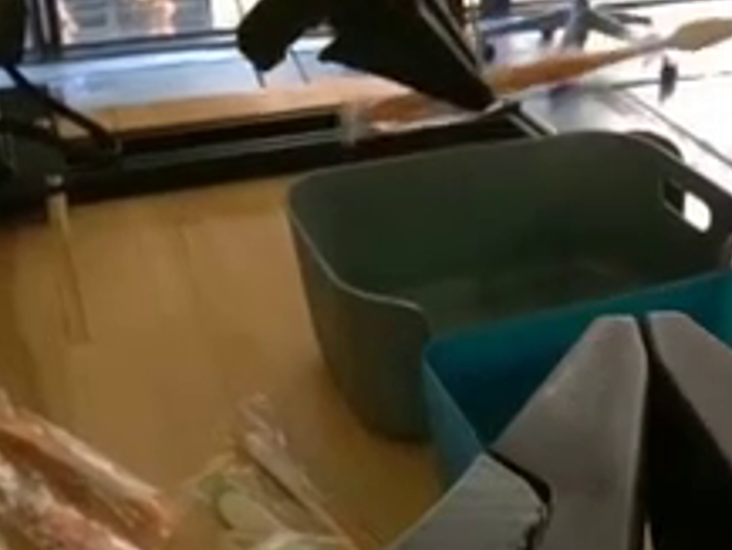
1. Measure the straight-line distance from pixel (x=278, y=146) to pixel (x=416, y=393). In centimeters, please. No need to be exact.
33cm.
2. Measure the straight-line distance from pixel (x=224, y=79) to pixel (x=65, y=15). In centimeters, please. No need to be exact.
61cm.
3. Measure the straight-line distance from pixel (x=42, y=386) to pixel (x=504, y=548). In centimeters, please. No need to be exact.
51cm.
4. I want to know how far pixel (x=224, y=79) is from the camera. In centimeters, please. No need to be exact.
339cm.
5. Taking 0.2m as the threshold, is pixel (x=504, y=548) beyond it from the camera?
No.
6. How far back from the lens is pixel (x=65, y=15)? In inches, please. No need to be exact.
142in.
